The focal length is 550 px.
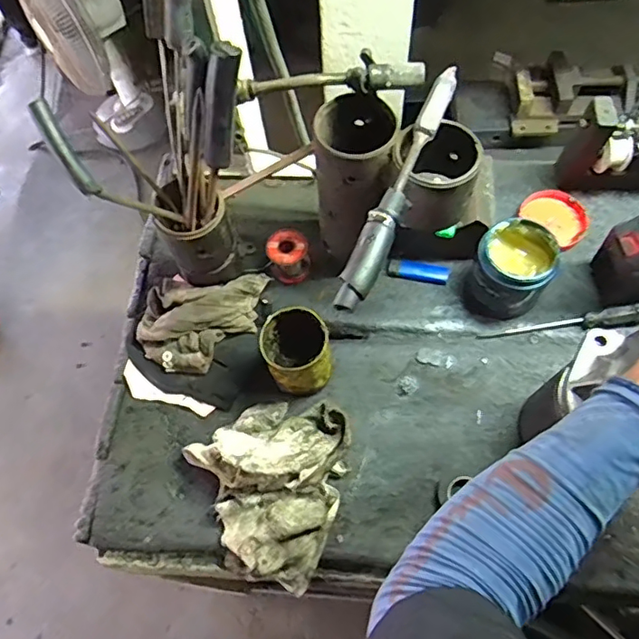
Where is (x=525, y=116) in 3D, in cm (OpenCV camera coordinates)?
(39.4, -38.9, 105.7)

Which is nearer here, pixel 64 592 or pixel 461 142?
pixel 461 142

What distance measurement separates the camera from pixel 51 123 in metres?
0.49

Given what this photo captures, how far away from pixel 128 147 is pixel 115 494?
1834 millimetres

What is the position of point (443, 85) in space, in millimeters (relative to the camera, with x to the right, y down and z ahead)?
(126, -238, 562)

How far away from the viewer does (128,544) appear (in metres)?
0.64

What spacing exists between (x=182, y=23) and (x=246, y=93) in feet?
0.44

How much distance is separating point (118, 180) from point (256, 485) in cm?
177.4

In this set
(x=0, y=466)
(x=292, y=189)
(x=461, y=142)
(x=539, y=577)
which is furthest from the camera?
(x=0, y=466)

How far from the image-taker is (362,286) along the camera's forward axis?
1.598ft

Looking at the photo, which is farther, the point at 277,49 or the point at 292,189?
the point at 292,189

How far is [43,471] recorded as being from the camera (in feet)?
5.06

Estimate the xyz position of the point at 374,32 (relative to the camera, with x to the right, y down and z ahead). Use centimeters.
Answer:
(7.9, -41.2, 79.3)

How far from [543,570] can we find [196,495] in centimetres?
44.2

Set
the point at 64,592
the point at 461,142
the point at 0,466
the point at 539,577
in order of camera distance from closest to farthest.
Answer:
the point at 539,577
the point at 461,142
the point at 64,592
the point at 0,466

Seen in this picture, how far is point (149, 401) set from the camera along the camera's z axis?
2.321 feet

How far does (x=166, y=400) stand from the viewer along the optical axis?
0.71 metres

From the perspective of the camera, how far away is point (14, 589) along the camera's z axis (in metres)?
1.42

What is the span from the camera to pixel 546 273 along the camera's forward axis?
643 millimetres

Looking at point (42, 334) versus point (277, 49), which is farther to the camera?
point (42, 334)

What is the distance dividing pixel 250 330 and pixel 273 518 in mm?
242

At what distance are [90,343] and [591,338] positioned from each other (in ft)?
4.82

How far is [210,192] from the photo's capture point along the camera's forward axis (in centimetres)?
60.9
